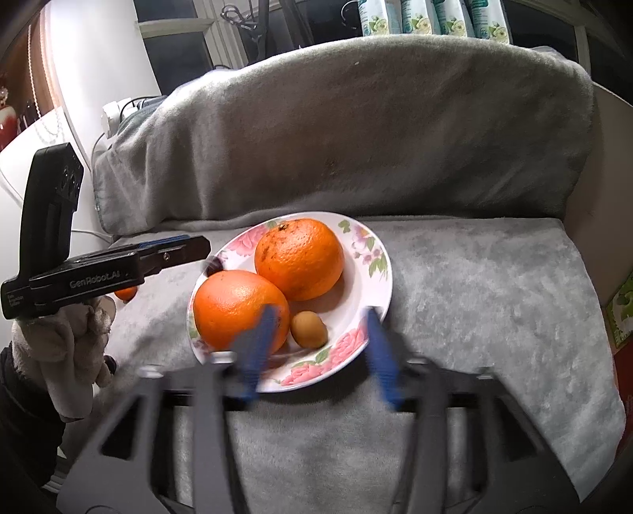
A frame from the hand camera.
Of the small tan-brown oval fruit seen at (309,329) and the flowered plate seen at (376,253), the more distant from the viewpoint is the flowered plate.
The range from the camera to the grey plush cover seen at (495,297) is 16 centimeters.
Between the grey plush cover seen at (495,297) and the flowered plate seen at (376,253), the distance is 11 centimeters.
